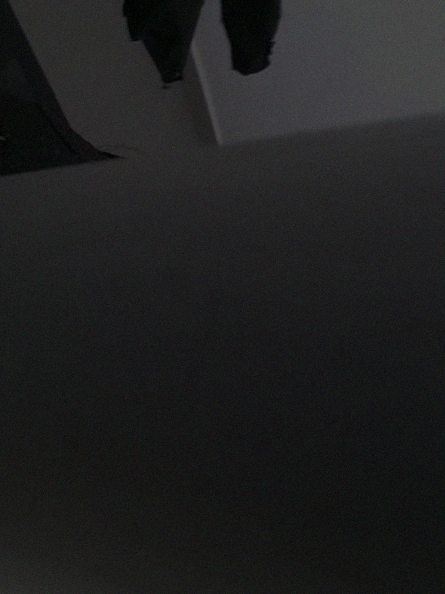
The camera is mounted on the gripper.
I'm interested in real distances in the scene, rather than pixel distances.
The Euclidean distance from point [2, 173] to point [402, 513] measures 5.8 centimetres.
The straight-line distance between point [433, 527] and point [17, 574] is 4.2 centimetres.
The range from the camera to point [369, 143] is 5.0 centimetres.
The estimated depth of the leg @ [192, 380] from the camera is 4.6 centimetres.
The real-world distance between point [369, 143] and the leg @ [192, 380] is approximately 2.8 centimetres.
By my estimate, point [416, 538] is 4.3 centimetres from the camera.
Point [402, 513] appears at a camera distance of 4.3 centimetres.
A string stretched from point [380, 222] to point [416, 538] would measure 2.6 centimetres.
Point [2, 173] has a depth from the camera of 6.5 centimetres.
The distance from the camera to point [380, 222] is 4.5 centimetres.
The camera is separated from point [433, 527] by 4.2 centimetres.
